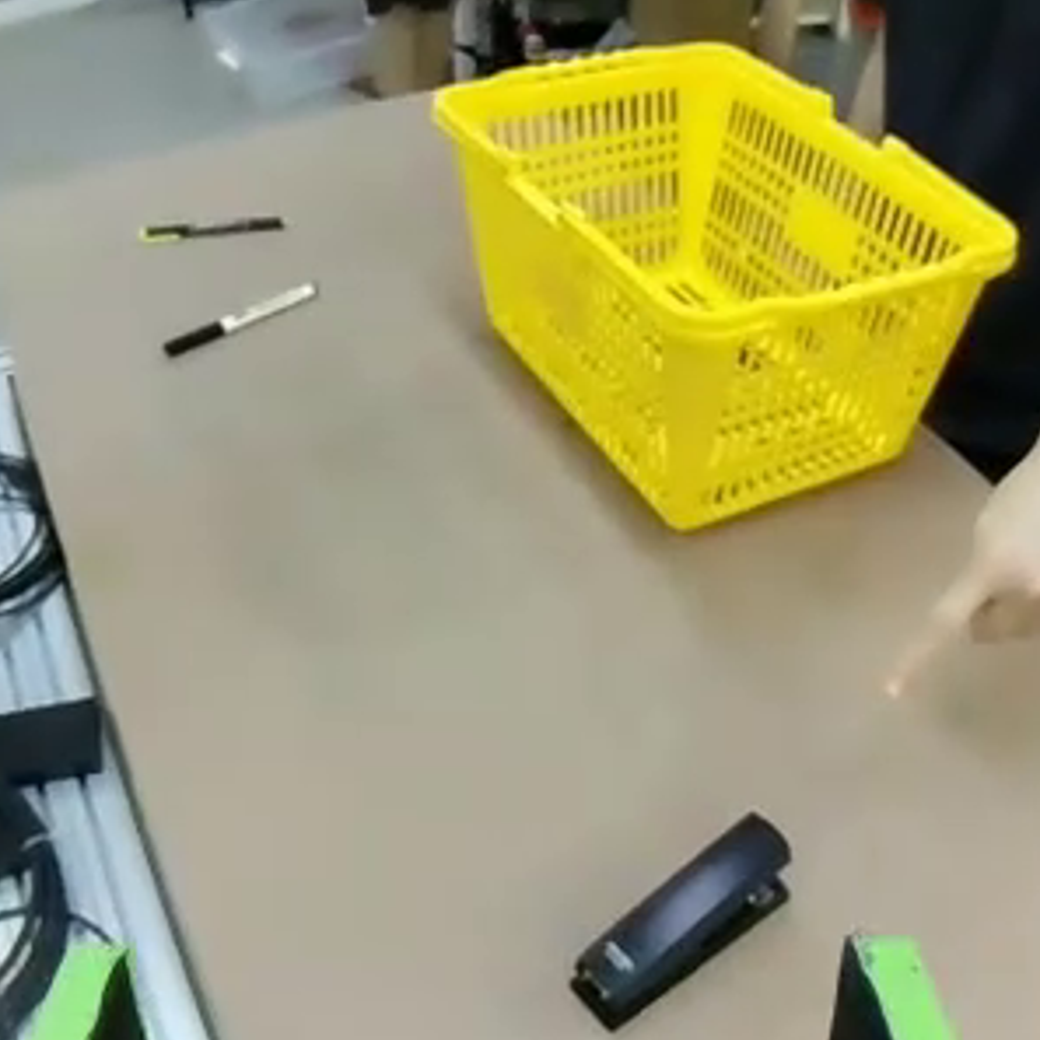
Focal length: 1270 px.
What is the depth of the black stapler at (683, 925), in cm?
58.8
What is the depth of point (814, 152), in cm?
85.1
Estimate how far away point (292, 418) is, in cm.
89.9
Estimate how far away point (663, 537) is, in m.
0.802
